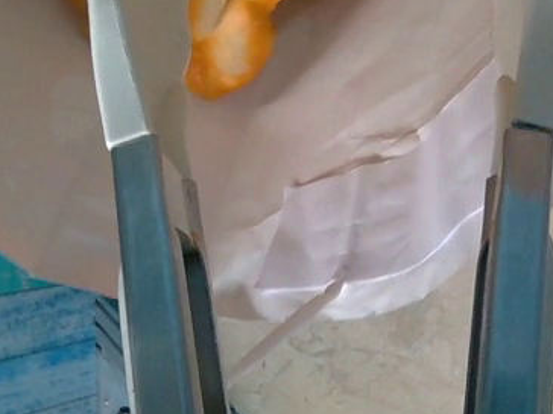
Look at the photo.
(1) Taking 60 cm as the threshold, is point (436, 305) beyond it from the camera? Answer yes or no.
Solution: no
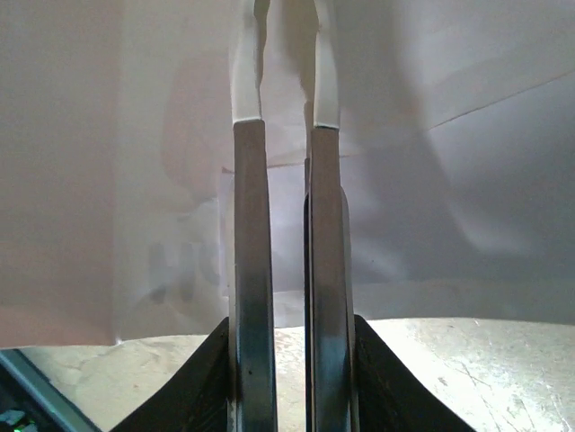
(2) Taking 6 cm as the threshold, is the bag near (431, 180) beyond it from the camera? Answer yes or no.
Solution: yes
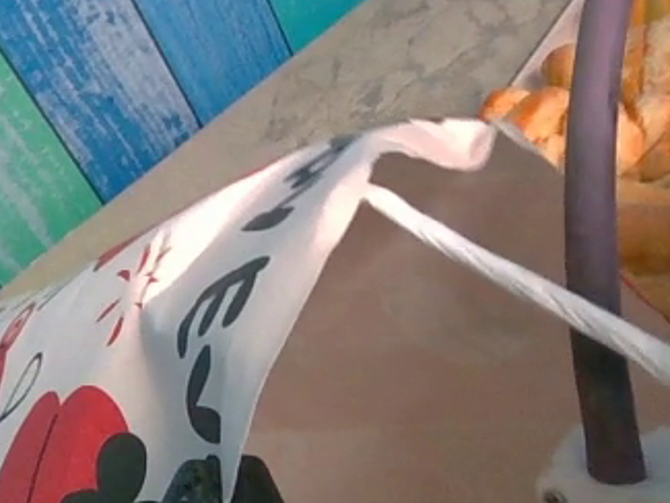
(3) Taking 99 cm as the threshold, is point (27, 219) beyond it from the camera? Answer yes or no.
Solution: no
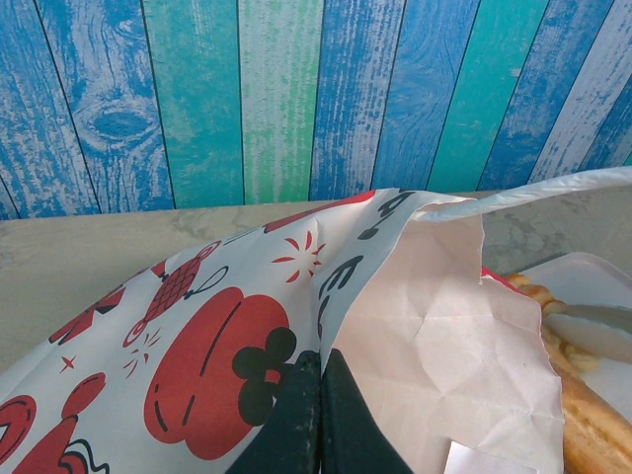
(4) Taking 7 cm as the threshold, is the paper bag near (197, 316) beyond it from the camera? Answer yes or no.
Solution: yes
